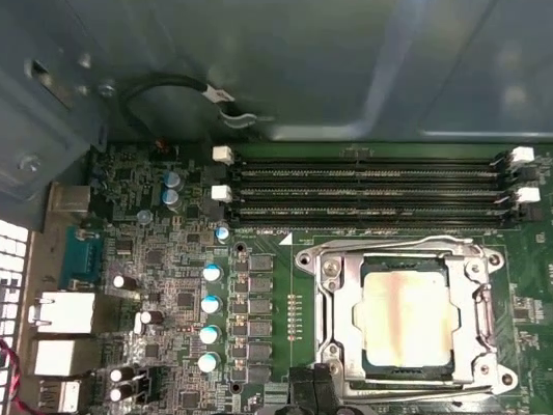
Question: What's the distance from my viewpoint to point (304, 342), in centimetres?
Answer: 19.2

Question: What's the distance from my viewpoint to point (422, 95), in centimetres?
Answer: 17.8

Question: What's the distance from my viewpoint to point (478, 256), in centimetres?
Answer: 19.6

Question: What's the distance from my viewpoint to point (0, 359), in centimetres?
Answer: 15.4

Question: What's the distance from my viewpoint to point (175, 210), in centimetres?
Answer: 21.2

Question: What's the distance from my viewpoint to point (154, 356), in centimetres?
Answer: 19.3

